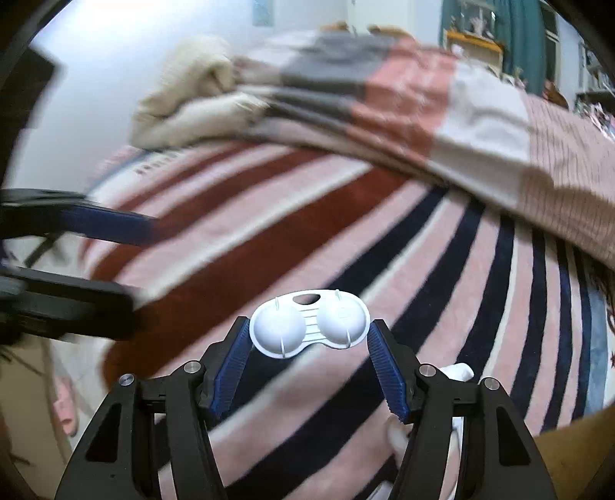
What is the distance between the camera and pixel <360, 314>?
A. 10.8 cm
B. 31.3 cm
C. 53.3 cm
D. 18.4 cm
A. 10.8 cm
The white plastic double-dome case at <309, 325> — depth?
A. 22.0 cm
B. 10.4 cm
B. 10.4 cm
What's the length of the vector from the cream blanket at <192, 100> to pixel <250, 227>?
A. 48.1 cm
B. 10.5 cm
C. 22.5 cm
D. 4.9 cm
A. 48.1 cm
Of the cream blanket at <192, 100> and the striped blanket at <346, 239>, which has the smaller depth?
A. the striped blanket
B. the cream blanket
A. the striped blanket
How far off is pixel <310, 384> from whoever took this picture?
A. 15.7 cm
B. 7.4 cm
A. 15.7 cm
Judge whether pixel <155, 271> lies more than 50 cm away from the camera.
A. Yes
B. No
B. No
